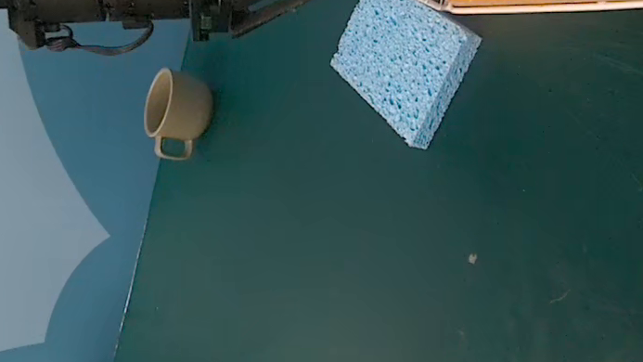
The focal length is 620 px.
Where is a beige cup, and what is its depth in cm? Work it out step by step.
Pixel: (178, 106)
Edge pixels: (163, 158), (190, 75)
Apparent span = √((190 − 163)² + (158 − 75)²) = 87 px
Physical span ≈ 9.0 cm
Distance = focal length × physical span / apparent span = 620 × 9.0 / 87 = 64.1 cm
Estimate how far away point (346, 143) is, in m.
0.466
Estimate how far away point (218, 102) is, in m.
0.652
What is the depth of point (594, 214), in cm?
30.3
